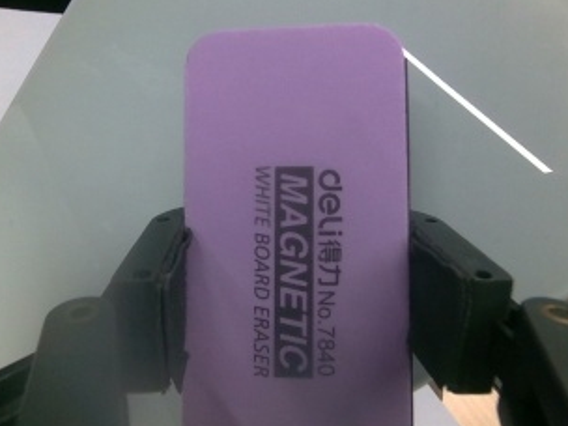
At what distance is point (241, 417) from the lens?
8.2 centimetres

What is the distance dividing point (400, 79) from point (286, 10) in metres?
0.055

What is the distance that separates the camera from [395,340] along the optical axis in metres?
0.081

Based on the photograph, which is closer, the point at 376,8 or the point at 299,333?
the point at 299,333

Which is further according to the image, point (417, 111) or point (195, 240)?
point (417, 111)

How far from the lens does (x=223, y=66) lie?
0.084m

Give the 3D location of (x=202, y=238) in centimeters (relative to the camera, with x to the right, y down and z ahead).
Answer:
(-1.7, 0.5, 8.2)

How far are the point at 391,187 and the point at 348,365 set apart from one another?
36 mm

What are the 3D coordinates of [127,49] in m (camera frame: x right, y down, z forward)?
(-0.065, -0.069, 0.165)

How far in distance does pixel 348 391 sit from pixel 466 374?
2.1 centimetres

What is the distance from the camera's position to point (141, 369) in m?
0.070

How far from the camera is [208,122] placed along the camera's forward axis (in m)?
0.083

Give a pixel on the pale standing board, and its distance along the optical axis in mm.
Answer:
[512,90], 107 mm

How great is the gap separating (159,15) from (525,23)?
126 mm

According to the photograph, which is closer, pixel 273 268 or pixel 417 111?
pixel 273 268

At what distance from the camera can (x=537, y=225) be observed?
0.103 meters

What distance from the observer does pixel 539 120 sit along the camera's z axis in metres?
0.105

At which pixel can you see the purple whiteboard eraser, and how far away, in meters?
(296, 223), 0.081 meters

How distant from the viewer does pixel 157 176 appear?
0.154 m
